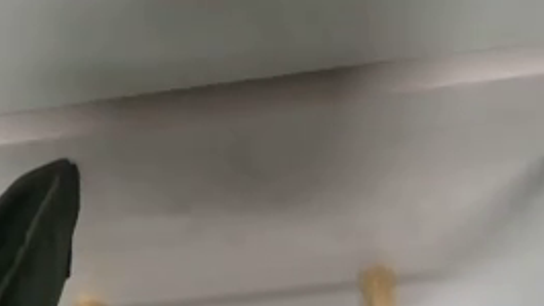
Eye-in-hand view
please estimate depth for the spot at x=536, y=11 169 mm
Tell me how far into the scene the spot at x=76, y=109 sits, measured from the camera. 178 mm
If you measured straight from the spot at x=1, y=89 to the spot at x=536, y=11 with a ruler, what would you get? 136 mm
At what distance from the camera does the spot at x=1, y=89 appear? 172 mm
